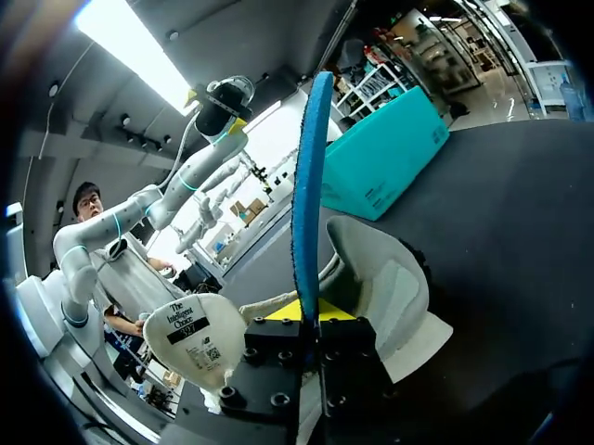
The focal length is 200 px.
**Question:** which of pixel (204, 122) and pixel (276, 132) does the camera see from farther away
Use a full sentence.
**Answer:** In terms of distance to the camera, between pixel (204, 122) and pixel (276, 132) the larger belongs to pixel (276, 132).

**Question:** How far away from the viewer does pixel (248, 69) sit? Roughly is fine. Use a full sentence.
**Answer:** Measured from the camera, pixel (248, 69) is 3.0 meters away.

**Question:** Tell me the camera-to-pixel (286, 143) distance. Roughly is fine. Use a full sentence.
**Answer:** Pixel (286, 143) is at a depth of 4.5 meters.

